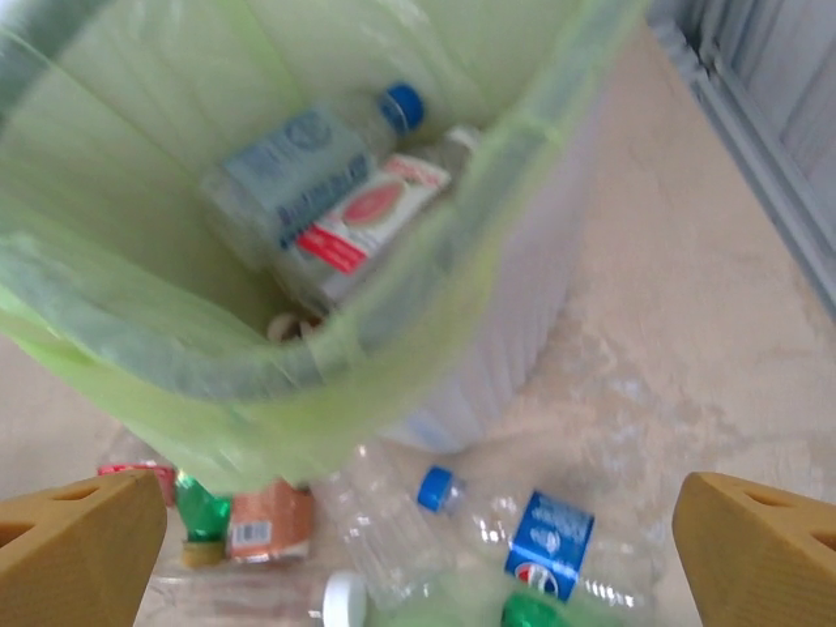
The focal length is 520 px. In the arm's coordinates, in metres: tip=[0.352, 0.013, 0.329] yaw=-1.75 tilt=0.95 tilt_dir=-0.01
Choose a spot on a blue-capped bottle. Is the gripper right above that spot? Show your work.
Blue-capped bottle: at (546, 542)
Going straight down, the gripper lands at: (519, 544)
Offset right in the image ≈ 0.016 m
Offset up in the image ≈ 0.001 m
Image right, in the arm's axes = (cos(yaw), sin(yaw)) = (cos(-1.75), sin(-1.75)) = (-0.178, -0.984)
Image up, in the arm's axes = (-sin(yaw), cos(yaw)) = (0.984, -0.178)
Move = offset right × image right + offset up × image up = 0.016 × (-0.178, -0.984) + 0.001 × (0.984, -0.178) = (-0.002, -0.016) m
Goal = tip + move = (0.352, 0.013) + (-0.002, -0.016) = (0.350, -0.003) m
Length of the move = √((-0.002)² + (-0.016)²) = 0.016 m
Lined up (within 0.02 m)? 0.016 < 0.02, so yes
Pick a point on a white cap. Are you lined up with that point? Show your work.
White cap: at (344, 604)
Going straight down, the gripper lands at: (519, 544)
Offset right in the image ≈ -0.116 m
Offset up in the image ≈ -0.035 m
Image right, in the arm's axes = (cos(yaw), sin(yaw)) = (cos(-1.75), sin(-1.75)) = (-0.178, -0.984)
Image up, in the arm's axes = (-sin(yaw), cos(yaw)) = (0.984, -0.178)
Move = offset right × image right + offset up × image up = -0.116 × (-0.178, -0.984) + (-0.035) × (0.984, -0.178) = (-0.014, 0.120) m
Goal = tip + move = (0.352, 0.013) + (-0.014, 0.120) = (0.338, 0.133) m
Length of the move = √((-0.014)² + 0.120²) = 0.121 m
Lined up (within 0.02 m)? 0.121 ≥ 0.02, so no
